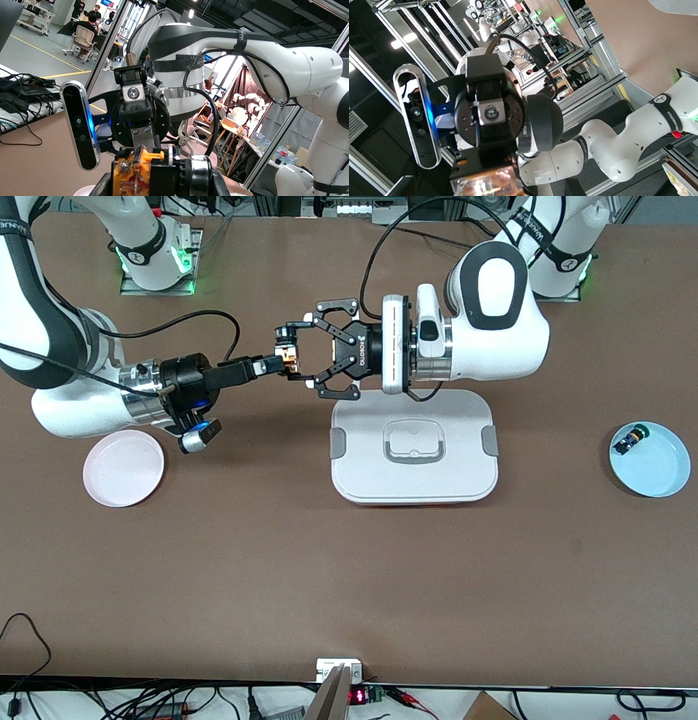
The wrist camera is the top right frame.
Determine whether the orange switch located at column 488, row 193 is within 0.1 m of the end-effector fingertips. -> yes
